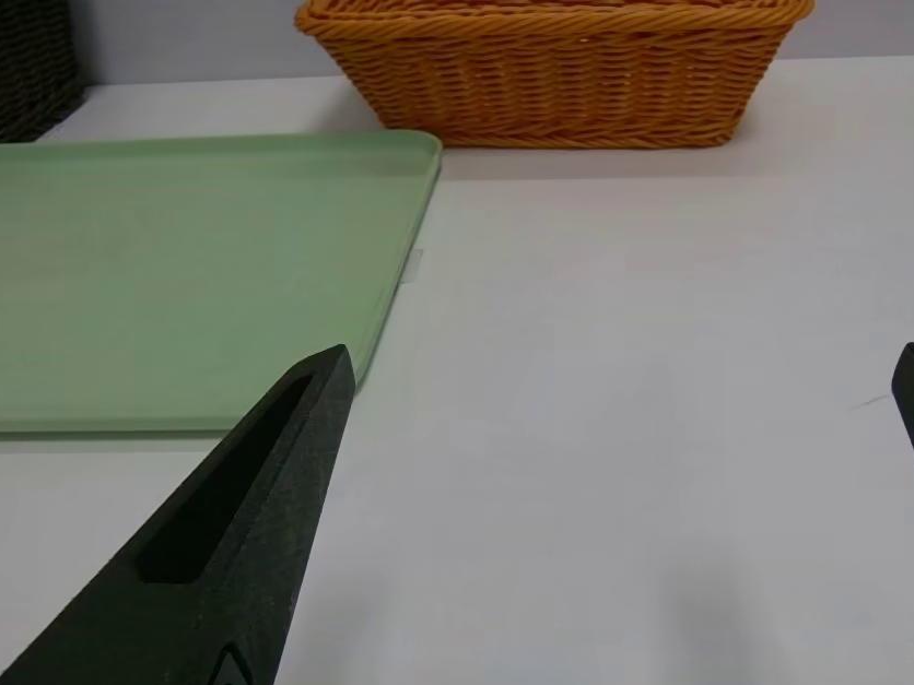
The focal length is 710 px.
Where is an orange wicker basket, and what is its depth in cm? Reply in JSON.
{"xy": [489, 72], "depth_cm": 40.5}
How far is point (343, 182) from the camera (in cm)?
42.1
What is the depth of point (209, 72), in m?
0.592
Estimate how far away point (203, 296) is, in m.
0.336
